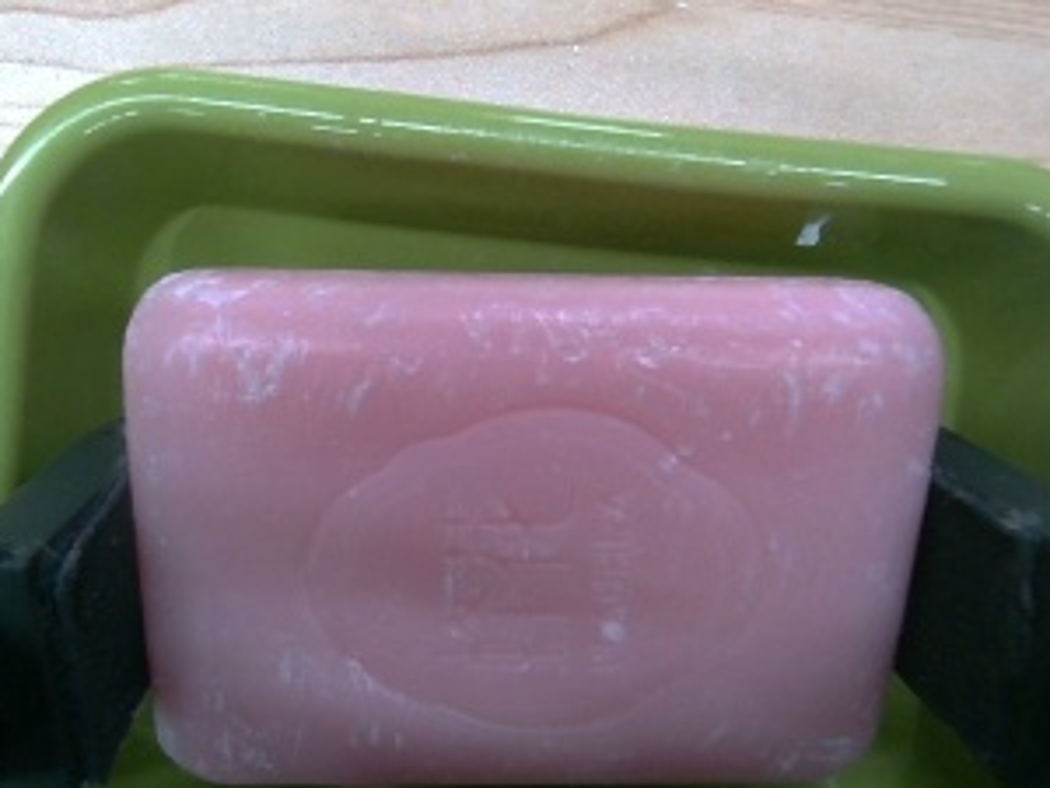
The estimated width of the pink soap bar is two inches.
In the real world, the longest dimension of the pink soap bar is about three inches.
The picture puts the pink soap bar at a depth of three inches.
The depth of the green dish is three inches.
